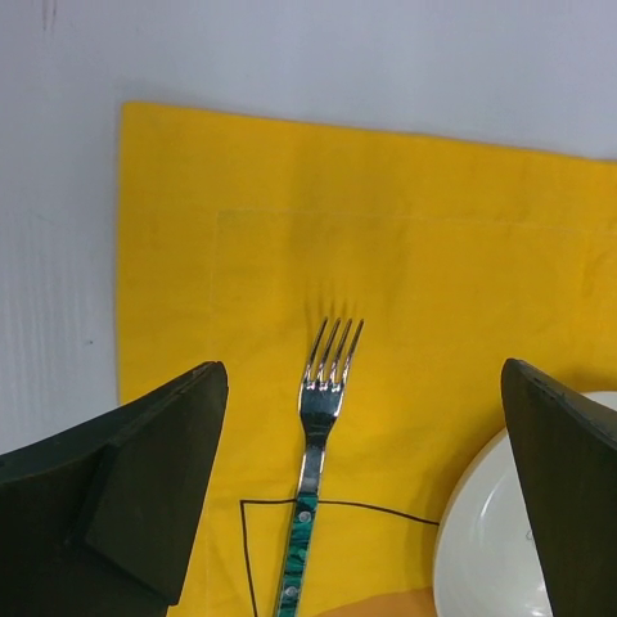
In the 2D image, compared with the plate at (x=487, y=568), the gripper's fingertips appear higher.
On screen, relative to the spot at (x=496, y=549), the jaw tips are higher.
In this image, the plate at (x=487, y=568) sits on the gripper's right.
